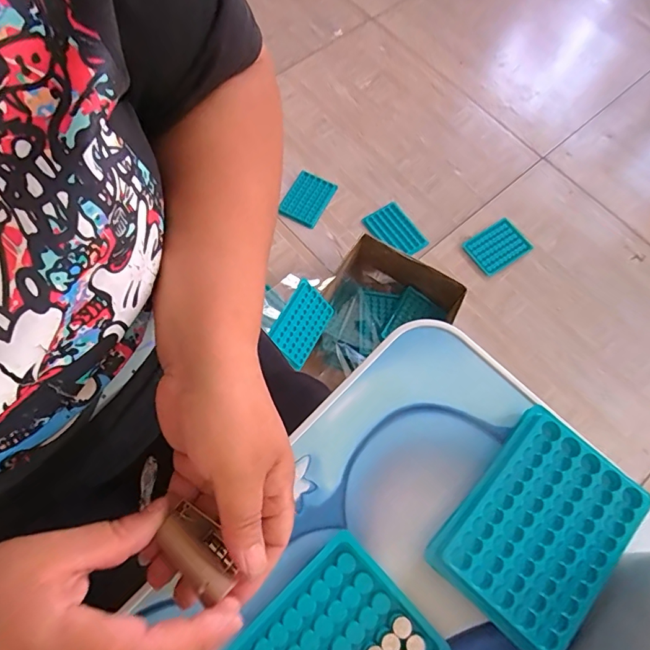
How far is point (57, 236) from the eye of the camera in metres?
0.17

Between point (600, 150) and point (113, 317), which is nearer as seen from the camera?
point (113, 317)

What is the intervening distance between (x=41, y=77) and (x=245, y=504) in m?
0.20

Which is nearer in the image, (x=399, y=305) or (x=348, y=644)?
(x=348, y=644)

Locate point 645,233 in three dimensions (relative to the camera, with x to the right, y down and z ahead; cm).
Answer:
(76.2, -21.5, 109.3)

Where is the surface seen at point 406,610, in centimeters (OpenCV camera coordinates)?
(5.0, 17.9, 27.2)

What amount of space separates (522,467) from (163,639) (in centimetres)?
23.3

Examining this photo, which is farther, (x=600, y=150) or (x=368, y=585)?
(x=600, y=150)

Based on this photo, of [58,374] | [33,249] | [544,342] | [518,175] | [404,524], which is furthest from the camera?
[518,175]

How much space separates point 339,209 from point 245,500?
87.7cm

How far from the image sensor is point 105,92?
17.0cm

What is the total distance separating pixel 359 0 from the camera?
1.23 metres

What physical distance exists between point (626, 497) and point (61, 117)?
373 mm

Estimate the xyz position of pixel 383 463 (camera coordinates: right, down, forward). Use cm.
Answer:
(4.1, 9.9, 31.1)

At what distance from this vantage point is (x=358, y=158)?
41.48 inches

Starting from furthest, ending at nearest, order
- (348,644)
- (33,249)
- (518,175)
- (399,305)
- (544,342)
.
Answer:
1. (518,175)
2. (544,342)
3. (399,305)
4. (348,644)
5. (33,249)

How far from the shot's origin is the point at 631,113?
45.91 inches

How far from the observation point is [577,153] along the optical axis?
3.765 feet

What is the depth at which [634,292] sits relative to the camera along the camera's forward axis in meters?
0.99

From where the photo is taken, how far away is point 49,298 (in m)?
0.18

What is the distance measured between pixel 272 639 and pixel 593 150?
1.29 m

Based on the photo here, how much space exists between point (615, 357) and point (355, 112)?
795 millimetres

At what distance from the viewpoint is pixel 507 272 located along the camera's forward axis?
100.3 centimetres
